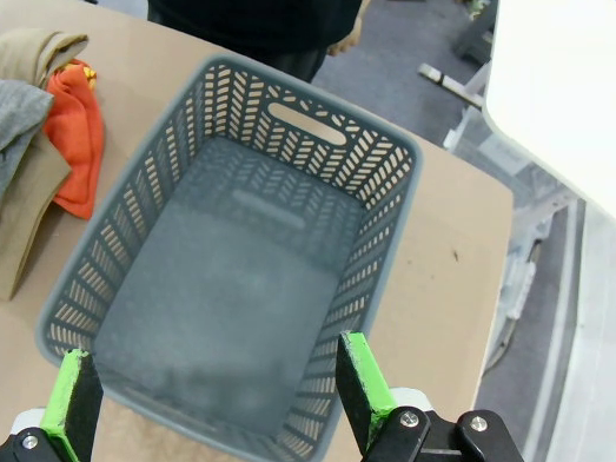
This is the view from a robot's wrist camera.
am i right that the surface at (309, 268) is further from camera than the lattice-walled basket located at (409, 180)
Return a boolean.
True

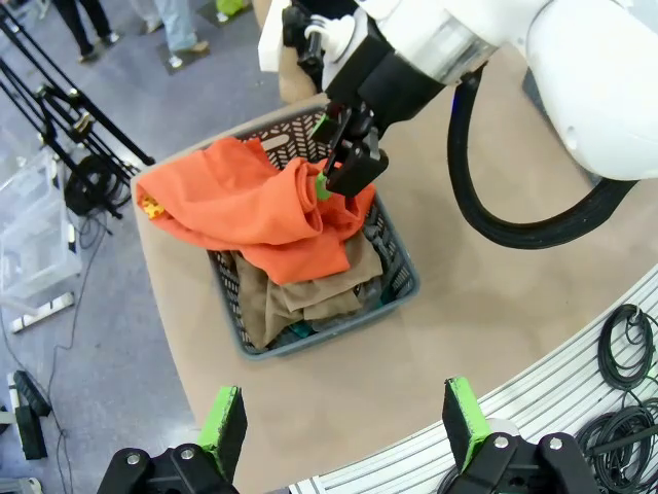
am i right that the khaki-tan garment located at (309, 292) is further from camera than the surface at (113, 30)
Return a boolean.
False

